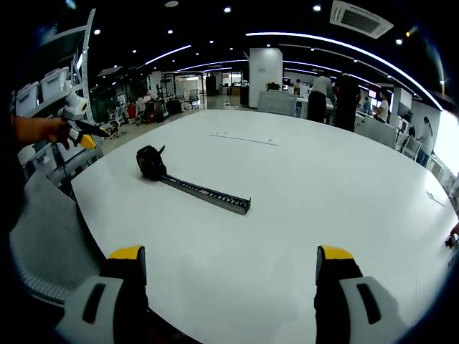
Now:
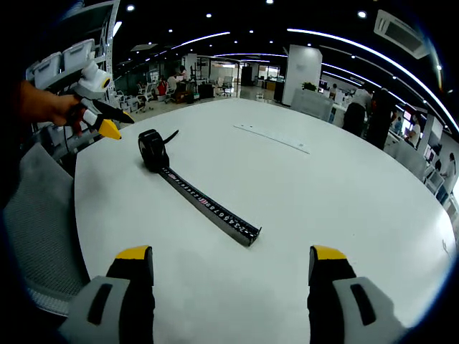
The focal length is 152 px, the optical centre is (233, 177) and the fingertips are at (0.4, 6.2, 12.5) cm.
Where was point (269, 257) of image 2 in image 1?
[261, 218]
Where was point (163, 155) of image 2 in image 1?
[161, 166]
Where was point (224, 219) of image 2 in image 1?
[222, 200]
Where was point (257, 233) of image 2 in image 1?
[249, 203]
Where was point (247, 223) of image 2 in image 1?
[239, 198]
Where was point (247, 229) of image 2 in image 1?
[241, 202]
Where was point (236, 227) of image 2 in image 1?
[232, 203]
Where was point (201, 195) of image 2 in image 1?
[200, 188]
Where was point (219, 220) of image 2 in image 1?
[219, 201]
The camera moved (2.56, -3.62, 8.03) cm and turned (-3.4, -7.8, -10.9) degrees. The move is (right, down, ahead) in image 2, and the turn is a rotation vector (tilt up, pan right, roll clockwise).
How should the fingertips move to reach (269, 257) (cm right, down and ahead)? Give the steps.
In image 1: (261, 218)
Lens distortion: too large to triangulate
Depth ≈ 18.1 cm
Right of the camera ≈ 4.9 cm
Down from the camera ≈ 11.0 cm
Offset = (right, down, depth) - fingertips = (4.9, 11.0, 18.1) - (0.4, 6.2, 12.5) = (4.5, 4.8, 5.6) cm
Between the fingers? no
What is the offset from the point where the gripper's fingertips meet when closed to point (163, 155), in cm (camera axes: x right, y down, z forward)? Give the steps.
In image 1: (161, 166)
Lens distortion: small
With the camera's turn undone = (161, 166) rotated by (3.4, 7.8, 10.9) degrees = (188, 147)
Parallax in x = 188 - 163 = 25 px
Pixels from centre = 188 - 233 = -45 px
Depth = (focal length × move right - pixels from centre × move ahead) / parallax = (152 × 2.56 - (-45) × 8.03) / 25 = (389.12 - (-361.35)) / 25 = 750.47 / 25 = 30.0 cm
Right of the camera ≈ -14.9 cm
Down from the camera ≈ -4.6 cm
Offset = (right, down, depth) - fingertips = (-14.9, -4.6, 30.0) - (0.4, 6.2, 12.5) = (-15.3, -10.8, 17.5) cm
Between the fingers? no
